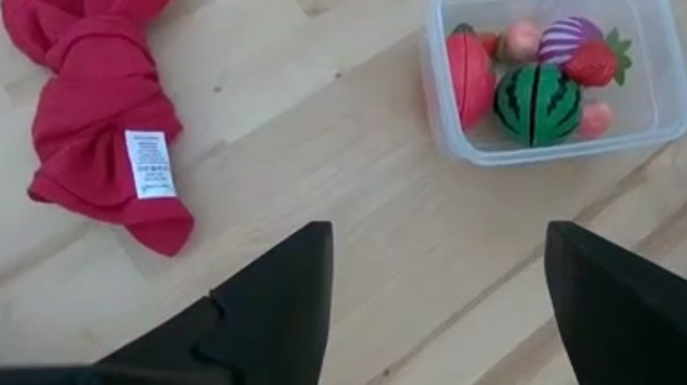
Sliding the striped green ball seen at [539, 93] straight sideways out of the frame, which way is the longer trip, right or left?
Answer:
left
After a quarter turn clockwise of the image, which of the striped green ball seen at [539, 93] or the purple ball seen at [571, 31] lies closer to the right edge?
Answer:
the purple ball
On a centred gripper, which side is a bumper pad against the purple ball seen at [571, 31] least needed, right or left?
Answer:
left
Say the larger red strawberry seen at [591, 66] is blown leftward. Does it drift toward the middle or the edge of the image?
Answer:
the middle
